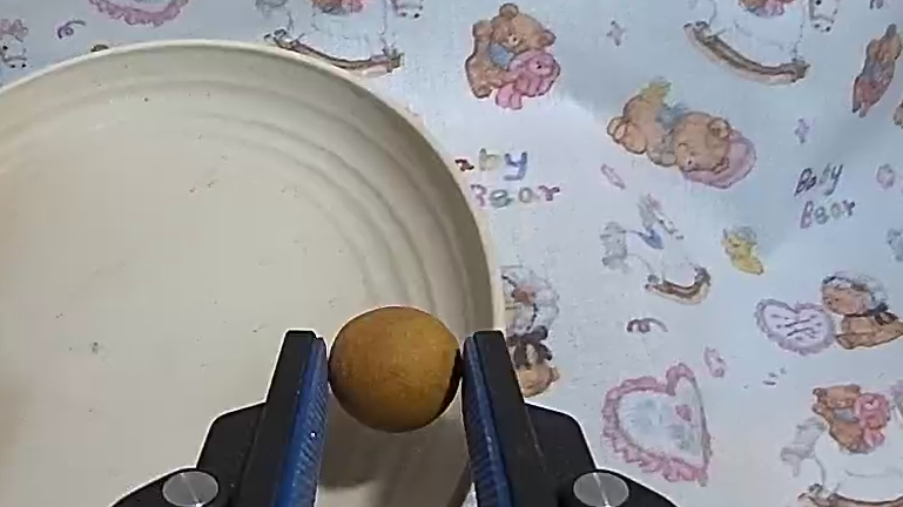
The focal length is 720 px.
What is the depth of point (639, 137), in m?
0.226
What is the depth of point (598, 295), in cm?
17.7
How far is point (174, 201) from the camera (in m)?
0.199
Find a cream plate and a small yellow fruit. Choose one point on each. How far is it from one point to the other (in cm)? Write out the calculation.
Cream plate: at (102, 251), depth ≈ 18.9 cm
Small yellow fruit: at (396, 357), depth ≈ 11.9 cm
Offset across the image ≈ 8.2 cm
Depth offset = 18.9 - 11.9 = 7.0 cm
Straight-line distance = sqrt(offset across the image^2 + depth offset^2) = sqrt(8.2^2 + 7.0^2) = 10.8 cm
